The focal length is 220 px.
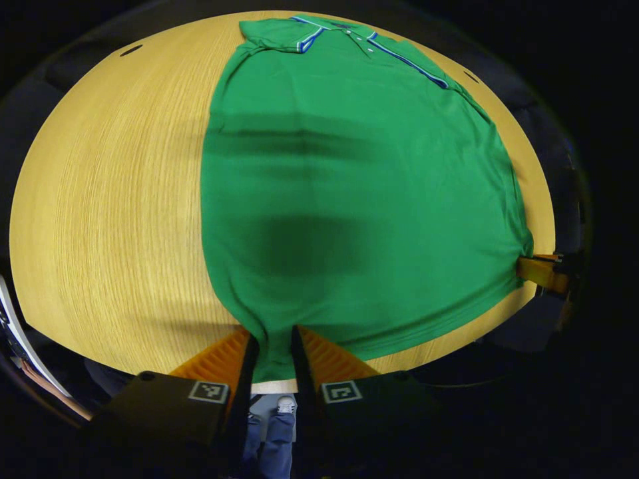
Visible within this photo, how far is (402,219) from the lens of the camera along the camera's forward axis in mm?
163

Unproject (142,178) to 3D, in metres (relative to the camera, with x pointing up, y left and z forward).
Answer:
(0.056, 0.132, 0.115)

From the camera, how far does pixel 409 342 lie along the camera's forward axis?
0.567 ft

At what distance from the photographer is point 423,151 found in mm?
168

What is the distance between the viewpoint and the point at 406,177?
0.163m

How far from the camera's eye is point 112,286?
0.365 feet

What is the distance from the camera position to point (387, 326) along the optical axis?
162 mm

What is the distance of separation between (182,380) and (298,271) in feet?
0.345

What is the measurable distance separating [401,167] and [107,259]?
0.264 meters

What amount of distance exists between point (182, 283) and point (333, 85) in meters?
0.227

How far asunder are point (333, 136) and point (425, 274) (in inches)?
5.88

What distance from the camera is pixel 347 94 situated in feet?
0.483

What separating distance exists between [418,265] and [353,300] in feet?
0.219

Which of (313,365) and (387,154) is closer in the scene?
(313,365)

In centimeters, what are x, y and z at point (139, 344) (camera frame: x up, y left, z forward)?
(-11.1, 15.6, 11.7)

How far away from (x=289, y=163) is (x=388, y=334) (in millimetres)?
175

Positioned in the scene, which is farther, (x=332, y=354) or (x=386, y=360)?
(x=386, y=360)

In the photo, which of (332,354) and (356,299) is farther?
(356,299)

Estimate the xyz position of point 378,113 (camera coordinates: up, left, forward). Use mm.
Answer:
(127, -59, 155)

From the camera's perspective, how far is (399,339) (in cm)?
16.7

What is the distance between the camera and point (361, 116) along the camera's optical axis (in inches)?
5.95
